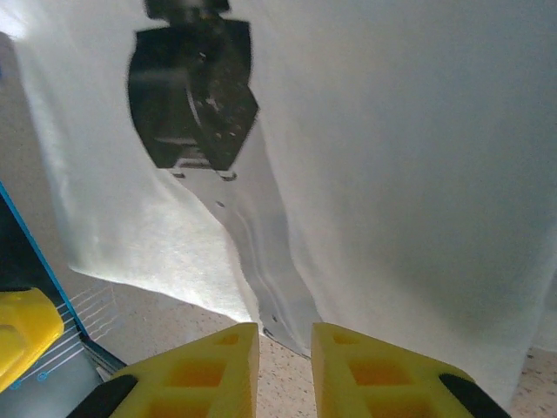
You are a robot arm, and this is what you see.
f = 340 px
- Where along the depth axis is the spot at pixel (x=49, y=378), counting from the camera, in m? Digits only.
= 0.691
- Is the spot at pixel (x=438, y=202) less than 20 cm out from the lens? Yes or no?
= yes
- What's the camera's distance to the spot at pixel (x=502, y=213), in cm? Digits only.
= 10.4
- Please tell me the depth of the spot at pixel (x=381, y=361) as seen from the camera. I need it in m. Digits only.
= 0.071
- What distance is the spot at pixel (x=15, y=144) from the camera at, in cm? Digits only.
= 40.1
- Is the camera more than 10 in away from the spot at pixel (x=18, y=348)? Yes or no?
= no
